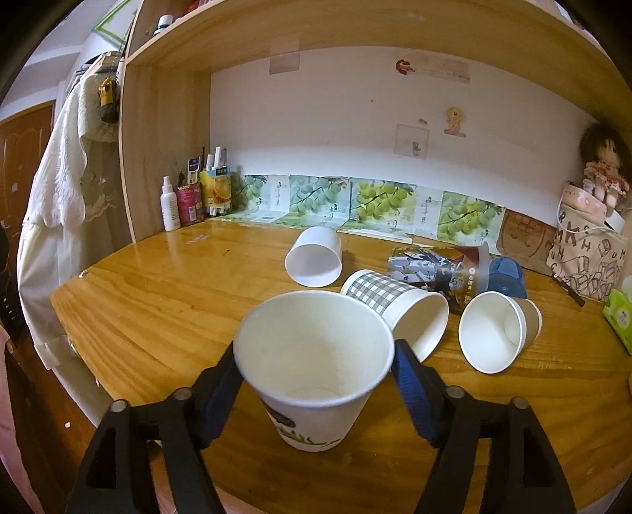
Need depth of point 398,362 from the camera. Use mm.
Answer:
~98 mm
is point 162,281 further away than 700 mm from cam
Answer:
no
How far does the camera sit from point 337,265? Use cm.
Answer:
~29.0 cm
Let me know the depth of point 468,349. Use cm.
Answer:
~19.4 cm
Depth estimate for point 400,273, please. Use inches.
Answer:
~10.2 in
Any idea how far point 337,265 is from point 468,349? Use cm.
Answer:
~17.5 cm
